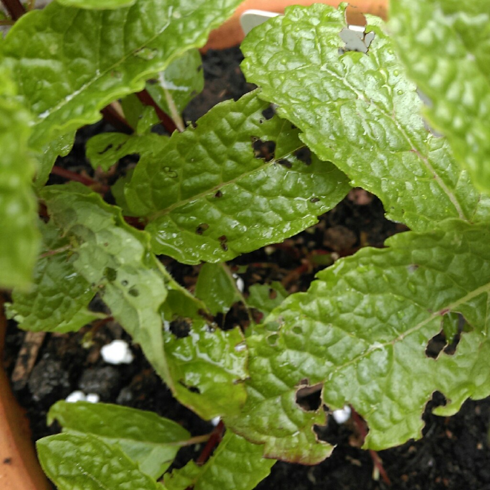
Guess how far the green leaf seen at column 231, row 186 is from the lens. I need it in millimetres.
About 168 millimetres
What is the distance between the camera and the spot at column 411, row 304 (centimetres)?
About 15.9 centimetres
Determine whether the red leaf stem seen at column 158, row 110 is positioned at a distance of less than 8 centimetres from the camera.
No
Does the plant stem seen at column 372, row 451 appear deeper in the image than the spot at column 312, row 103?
Yes
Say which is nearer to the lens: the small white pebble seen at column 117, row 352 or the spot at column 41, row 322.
The spot at column 41, row 322
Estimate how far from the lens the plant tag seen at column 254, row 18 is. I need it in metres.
About 0.203 metres
